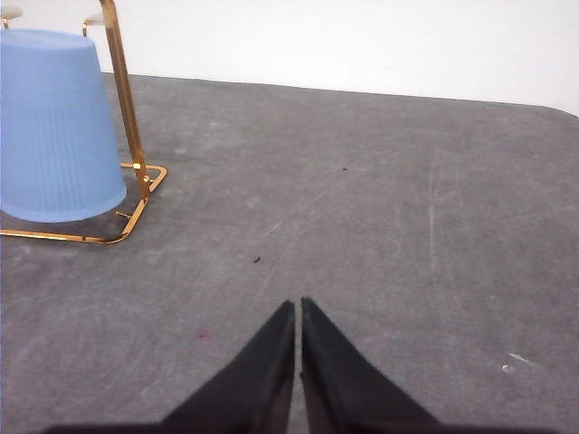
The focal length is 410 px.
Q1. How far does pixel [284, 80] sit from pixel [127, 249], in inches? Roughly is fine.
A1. approx 18 in

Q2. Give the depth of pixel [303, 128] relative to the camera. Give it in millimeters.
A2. It's roughly 538 mm from the lens.

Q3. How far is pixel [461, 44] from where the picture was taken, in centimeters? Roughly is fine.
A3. It's 63 cm away.

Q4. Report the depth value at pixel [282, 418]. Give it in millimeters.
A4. 90 mm.

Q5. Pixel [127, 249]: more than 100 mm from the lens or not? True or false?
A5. True

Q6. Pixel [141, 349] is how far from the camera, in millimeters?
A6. Estimated at 240 mm.

